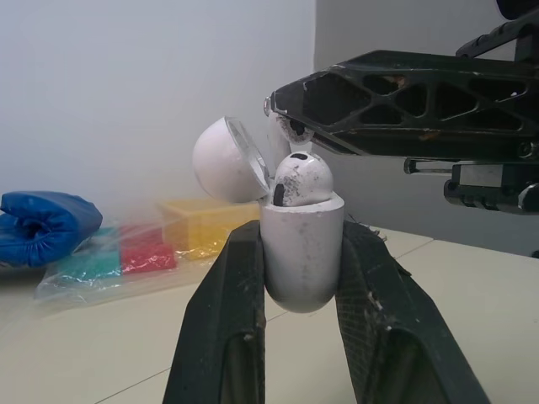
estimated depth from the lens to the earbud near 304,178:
7.4 cm
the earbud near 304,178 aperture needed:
1.3 cm
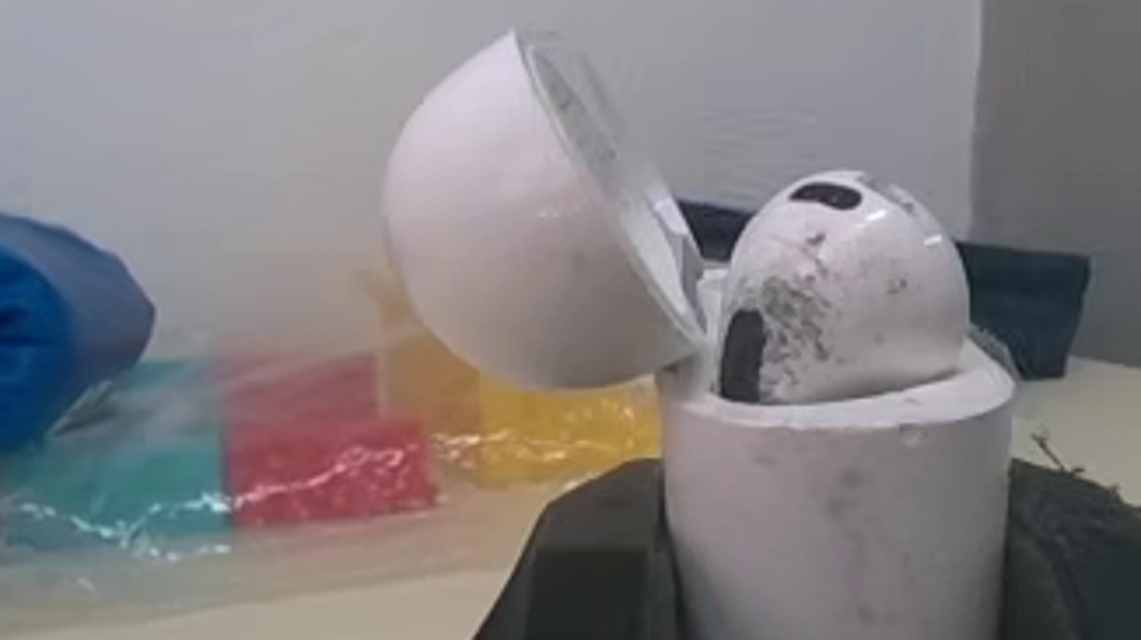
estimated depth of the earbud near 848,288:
7.5 cm
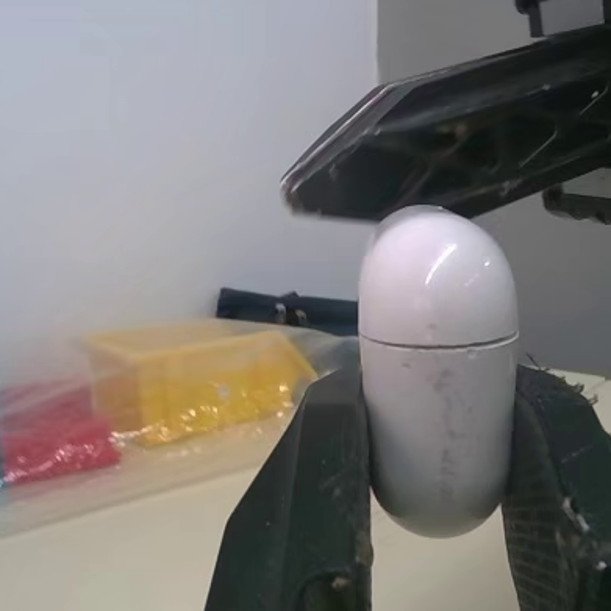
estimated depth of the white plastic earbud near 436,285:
7.3 cm
